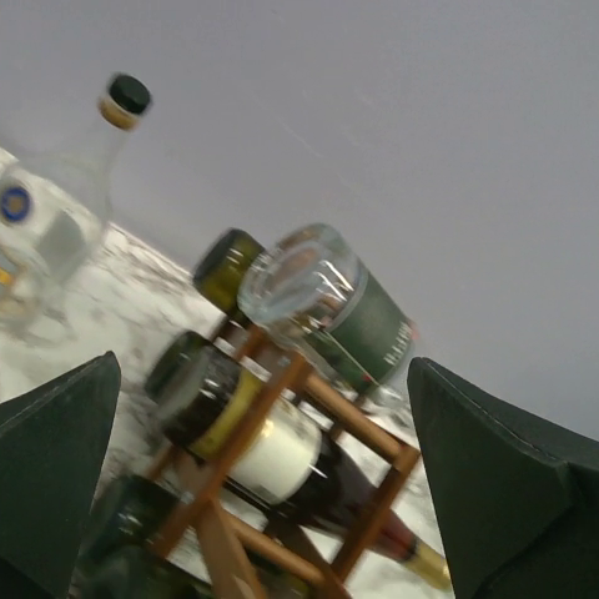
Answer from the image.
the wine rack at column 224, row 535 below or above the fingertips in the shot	below
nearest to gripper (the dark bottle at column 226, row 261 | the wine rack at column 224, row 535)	wine rack
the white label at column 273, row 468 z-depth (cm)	34.7
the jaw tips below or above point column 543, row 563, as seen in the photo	above
